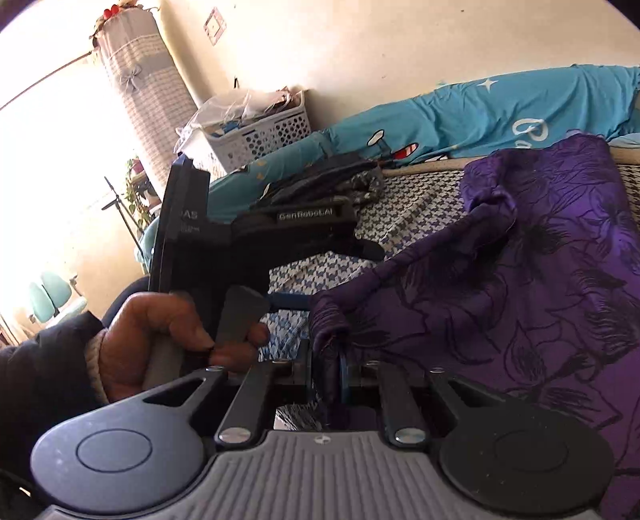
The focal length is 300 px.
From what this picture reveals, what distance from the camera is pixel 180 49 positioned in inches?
46.33

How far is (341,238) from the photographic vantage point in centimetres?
20.7

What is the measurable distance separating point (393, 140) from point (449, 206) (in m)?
0.336

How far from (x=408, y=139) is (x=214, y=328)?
0.638 meters

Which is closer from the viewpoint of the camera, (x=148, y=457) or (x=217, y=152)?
(x=148, y=457)

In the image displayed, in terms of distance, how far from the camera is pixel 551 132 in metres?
0.375

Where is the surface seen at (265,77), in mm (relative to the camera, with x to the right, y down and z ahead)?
(-223, -781, 959)

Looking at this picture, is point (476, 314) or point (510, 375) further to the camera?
point (476, 314)

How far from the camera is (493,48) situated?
41.6 cm

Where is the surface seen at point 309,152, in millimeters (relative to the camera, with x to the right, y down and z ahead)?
(-36, -350, 783)

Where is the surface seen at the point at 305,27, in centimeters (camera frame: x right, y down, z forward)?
(-5.2, -79.1, 69.4)

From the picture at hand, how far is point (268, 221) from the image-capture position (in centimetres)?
18.8

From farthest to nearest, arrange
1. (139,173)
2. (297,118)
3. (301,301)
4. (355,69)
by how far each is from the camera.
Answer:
(139,173), (297,118), (355,69), (301,301)

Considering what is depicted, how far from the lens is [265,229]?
18.5 cm

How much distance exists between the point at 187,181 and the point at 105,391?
0.157m

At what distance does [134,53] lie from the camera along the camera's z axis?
95.9cm

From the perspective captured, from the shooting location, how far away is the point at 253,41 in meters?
0.860

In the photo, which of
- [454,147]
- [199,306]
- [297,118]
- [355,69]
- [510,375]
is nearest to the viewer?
[510,375]

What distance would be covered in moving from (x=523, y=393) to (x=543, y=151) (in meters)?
0.421

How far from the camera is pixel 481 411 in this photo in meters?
0.060

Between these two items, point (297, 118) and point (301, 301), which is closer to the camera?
point (301, 301)

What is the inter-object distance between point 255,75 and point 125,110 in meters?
0.726

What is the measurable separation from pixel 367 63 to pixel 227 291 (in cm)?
78.5
